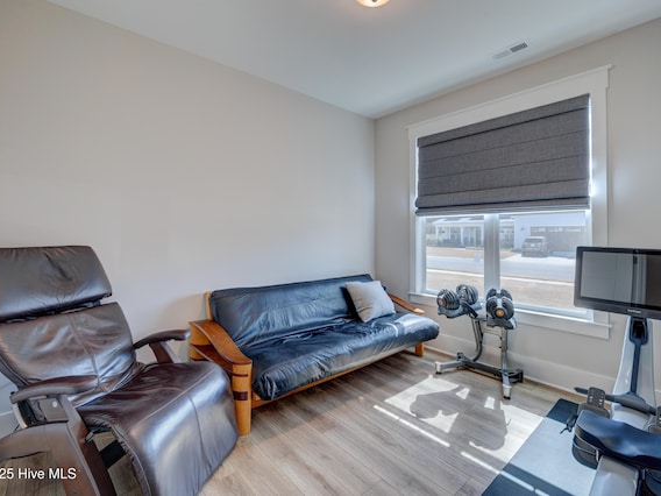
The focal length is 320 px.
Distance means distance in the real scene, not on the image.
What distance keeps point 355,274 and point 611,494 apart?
9.46 feet

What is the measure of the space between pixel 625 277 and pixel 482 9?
194 centimetres

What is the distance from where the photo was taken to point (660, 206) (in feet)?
7.07

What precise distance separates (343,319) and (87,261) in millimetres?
2166

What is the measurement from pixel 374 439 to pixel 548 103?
2.97 m

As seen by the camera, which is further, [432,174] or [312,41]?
[432,174]

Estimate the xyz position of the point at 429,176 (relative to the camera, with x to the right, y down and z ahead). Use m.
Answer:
(1.11, -0.79, 3.51)

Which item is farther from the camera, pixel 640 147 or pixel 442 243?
pixel 442 243

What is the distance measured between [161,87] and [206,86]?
1.20 feet

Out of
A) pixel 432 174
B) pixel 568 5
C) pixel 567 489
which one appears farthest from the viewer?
pixel 432 174

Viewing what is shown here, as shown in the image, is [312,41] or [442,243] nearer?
[312,41]

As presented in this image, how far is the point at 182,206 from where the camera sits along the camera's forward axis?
2.69 m

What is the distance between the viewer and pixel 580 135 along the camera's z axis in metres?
2.47

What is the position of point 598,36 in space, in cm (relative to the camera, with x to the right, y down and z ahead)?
(204, -160, 235)

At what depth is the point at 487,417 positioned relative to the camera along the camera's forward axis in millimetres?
2246

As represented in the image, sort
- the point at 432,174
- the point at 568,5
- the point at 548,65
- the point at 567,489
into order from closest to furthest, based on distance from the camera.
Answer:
the point at 567,489 < the point at 568,5 < the point at 548,65 < the point at 432,174

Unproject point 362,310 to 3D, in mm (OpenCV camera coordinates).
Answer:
(334, 637, 3279)

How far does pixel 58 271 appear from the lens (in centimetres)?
200

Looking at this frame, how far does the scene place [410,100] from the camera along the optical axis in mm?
3537

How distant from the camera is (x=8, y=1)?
205 centimetres

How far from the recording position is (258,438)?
2.10 m

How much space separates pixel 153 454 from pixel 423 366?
2.42 metres

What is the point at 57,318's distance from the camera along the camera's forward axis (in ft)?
6.26
